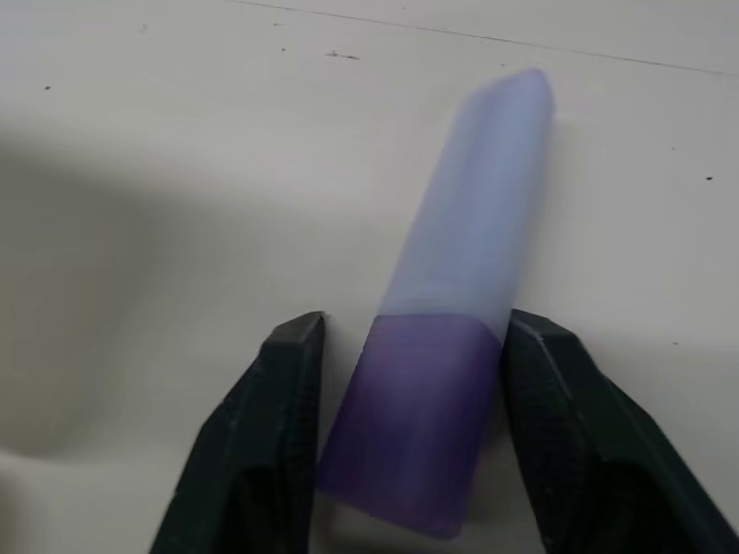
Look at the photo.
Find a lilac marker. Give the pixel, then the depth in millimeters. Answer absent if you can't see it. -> <443, 346>, 82mm
